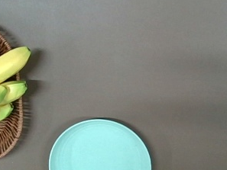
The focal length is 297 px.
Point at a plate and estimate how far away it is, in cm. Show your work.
Pixel: (100, 165)
Opposite edges: (48, 167), (151, 167)
Apparent span = 151 - 48 = 103 px
Real span ~ 20.2 cm
Depth = focal length * real span / apparent span = 297 * 20.2 / 103 = 58.2 cm
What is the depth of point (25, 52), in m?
0.51
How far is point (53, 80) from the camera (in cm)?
56.7
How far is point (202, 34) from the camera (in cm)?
54.2
